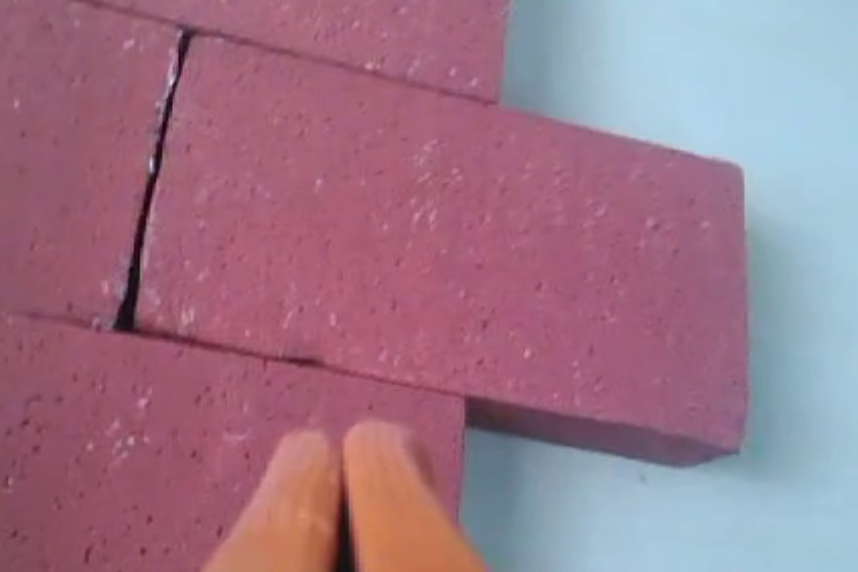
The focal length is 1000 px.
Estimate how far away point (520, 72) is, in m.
0.471
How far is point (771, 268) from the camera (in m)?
0.467
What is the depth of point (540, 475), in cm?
40.9
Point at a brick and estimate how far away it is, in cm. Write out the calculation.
Pixel: (416, 230)
Edge pixels: (156, 184), (747, 329)
Span in pixels = √((747 − 156)² + (329 − 184)²) = 609 px
Real span ≈ 23.4 cm
Depth = focal length × real span / span in pixels = 1000 × 23.4 / 609 = 38.4 cm
